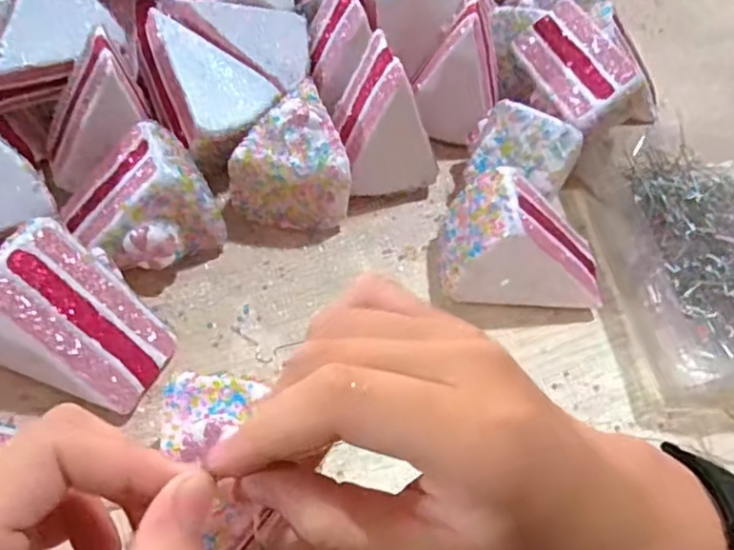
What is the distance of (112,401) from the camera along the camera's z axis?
0.909 ft

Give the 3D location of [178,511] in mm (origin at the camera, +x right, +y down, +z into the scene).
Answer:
(-48, 60, 158)

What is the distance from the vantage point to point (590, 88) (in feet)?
1.29

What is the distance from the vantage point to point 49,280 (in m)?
0.27

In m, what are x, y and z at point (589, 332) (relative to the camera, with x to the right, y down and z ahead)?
(0.121, 0.031, 0.348)

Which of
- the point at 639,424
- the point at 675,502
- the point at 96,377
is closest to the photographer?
the point at 675,502

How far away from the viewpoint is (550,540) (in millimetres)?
172

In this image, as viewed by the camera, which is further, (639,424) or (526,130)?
(526,130)

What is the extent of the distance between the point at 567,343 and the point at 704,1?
45.6cm

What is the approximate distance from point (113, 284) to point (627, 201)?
0.972 ft

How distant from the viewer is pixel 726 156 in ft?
1.47

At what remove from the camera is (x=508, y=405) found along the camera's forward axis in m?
0.16

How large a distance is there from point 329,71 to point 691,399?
0.905 feet

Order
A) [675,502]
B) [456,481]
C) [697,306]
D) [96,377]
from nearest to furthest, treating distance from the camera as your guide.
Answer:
[456,481], [675,502], [96,377], [697,306]

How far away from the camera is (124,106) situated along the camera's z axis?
1.066 feet

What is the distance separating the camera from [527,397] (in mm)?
169

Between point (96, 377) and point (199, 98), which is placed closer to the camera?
point (96, 377)

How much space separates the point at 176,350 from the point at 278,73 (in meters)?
0.18

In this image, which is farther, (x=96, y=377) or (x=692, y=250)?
(x=692, y=250)

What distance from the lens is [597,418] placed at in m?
0.32

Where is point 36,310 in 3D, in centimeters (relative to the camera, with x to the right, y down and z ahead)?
(-14.0, 1.5, 25.9)

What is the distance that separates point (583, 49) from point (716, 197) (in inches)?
4.82

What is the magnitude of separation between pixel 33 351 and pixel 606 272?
1.011 feet
